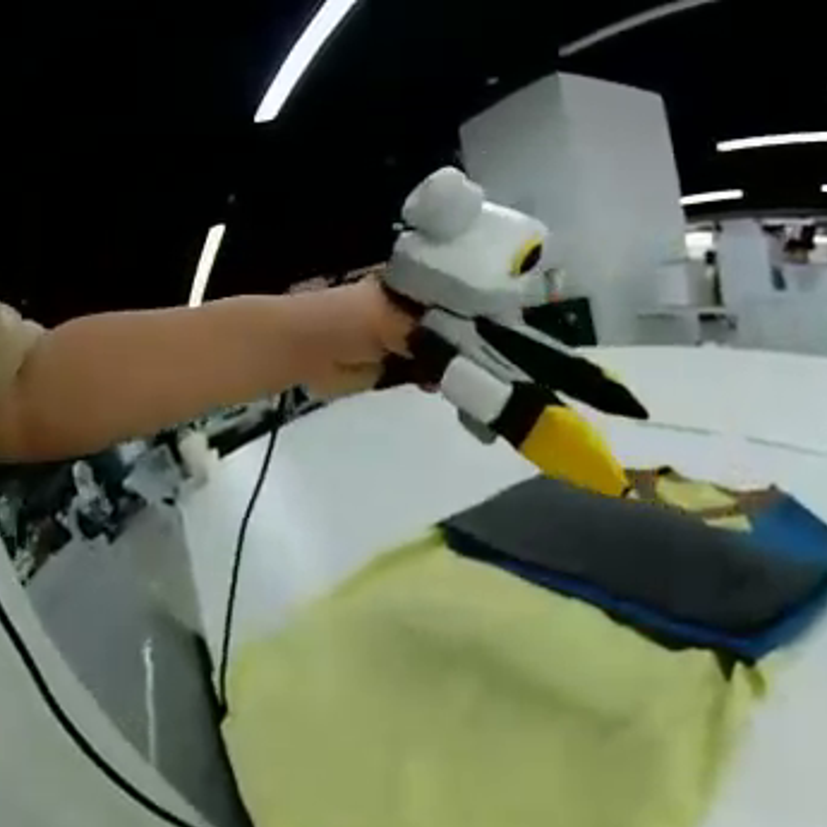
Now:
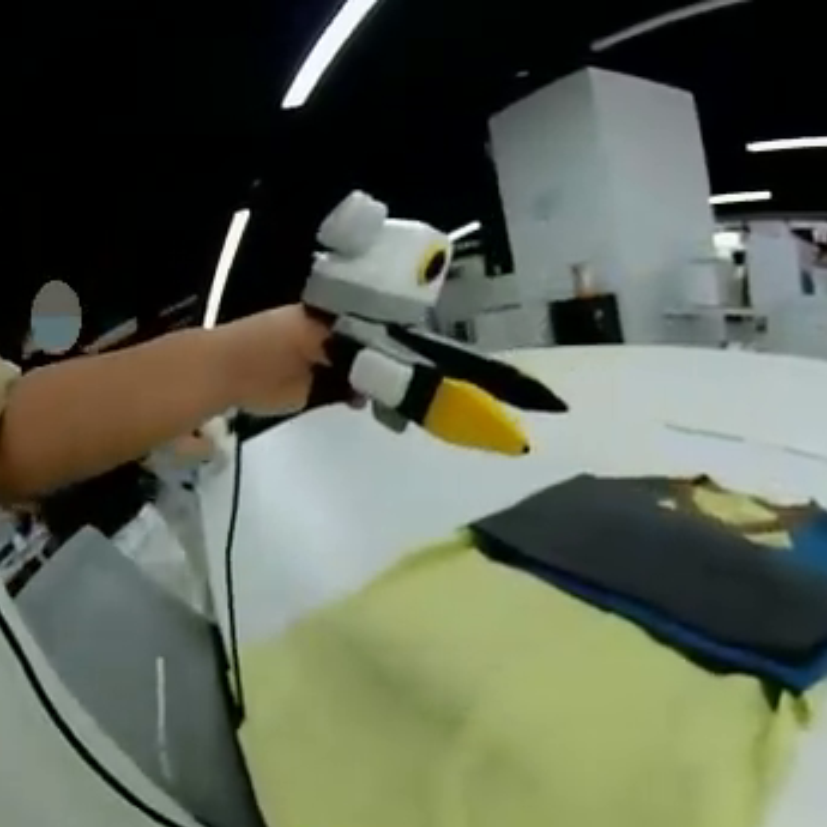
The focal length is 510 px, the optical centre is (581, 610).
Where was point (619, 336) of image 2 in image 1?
[593, 339]
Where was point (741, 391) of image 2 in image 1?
[709, 386]
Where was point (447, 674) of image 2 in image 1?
[417, 664]
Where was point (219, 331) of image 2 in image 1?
moved
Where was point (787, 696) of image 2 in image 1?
[741, 666]
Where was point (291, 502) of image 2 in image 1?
[270, 511]
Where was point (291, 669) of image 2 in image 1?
[271, 668]
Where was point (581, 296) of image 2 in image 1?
[553, 300]
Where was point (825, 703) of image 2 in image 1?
[780, 673]
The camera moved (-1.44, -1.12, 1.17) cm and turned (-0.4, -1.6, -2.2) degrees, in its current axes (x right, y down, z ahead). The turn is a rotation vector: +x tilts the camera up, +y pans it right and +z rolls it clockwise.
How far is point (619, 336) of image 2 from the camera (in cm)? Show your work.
Match in image 1: (593, 339)
Lens distortion: too large to triangulate
Estimated depth ≈ 272.7 cm
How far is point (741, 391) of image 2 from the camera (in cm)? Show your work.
Match in image 1: (709, 386)
Lens distortion: too large to triangulate
Estimated depth ≈ 74.0 cm
